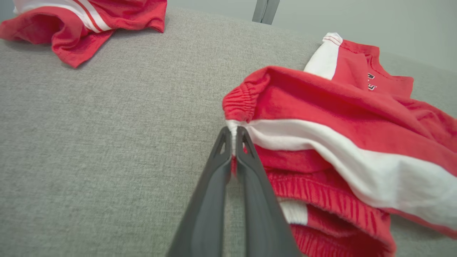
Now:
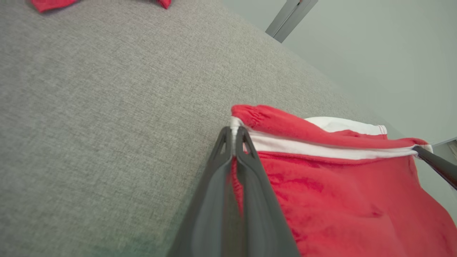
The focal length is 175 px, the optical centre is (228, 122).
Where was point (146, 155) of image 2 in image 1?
[191, 140]
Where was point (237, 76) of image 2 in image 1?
[240, 62]
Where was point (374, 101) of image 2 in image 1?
[384, 45]
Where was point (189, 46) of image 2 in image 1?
[192, 53]
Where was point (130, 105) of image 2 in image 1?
[165, 109]
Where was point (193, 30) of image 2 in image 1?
[190, 40]
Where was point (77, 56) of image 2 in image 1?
[114, 89]
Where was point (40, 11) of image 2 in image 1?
[75, 67]
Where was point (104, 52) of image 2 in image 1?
[131, 79]
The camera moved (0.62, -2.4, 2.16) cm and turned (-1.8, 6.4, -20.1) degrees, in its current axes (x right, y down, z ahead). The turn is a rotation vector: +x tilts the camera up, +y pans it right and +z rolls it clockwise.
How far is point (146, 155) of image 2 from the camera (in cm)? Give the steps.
Same point in image 1: (191, 140)
Lens distortion: small
With the camera's turn undone = (191, 140) rotated by (1.8, -6.4, 20.1) degrees = (167, 117)
Shift in y = 117 - 155 = -38 px
Pixels from centre = 117 - 122 = -5 px
Depth = (focal length × move down - pixels from centre × move ahead) / shift = (175 × (-2.4) - (-5) × 2.16) / (-38) = (-420 - (-10.8)) / (-38) = -409.2 / (-38) = 10.8 cm
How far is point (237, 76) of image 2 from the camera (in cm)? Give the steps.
Same point in image 1: (240, 62)
Lens distortion: small
With the camera's turn undone = (240, 62) rotated by (1.8, -6.4, 20.1) degrees = (242, 61)
Shift in y = 61 - 76 = -15 px
Pixels from centre = 61 - 122 = -61 px
Depth = (focal length × move down - pixels from centre × move ahead) / shift = (175 × (-2.4) - (-61) × 2.16) / (-15) = (-420 - (-131.76)) / (-15) = -288.24 / (-15) = 19.2 cm
